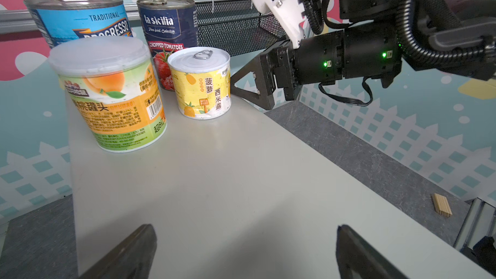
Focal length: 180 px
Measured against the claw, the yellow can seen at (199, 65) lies left.
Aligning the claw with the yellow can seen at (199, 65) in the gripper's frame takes 0.05 m left and 0.06 m up.
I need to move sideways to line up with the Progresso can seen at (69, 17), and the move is 0.16 m left.
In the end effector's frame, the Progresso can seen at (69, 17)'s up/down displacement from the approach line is 0.10 m up.
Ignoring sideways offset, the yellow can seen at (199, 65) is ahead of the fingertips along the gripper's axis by 0.16 m.
